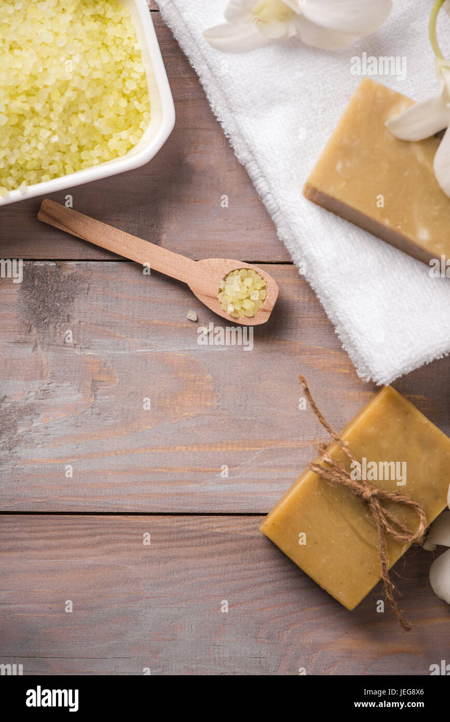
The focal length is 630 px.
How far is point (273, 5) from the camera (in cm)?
25.6
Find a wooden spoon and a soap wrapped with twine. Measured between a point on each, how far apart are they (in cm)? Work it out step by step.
Wooden spoon: at (161, 258), depth ≈ 29.4 cm
Soap wrapped with twine: at (370, 499), depth ≈ 27.3 cm
Difference in the image plane ≈ 14.2 cm
Depth difference = 29.4 - 27.3 = 2.1 cm
Distance = sqrt(difference in the image plane^2 + depth difference^2) = sqrt(14.2^2 + 2.1^2) = 14.4 cm
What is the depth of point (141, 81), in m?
0.280
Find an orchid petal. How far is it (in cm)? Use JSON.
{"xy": [235, 37], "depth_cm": 26.5}
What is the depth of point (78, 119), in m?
0.275
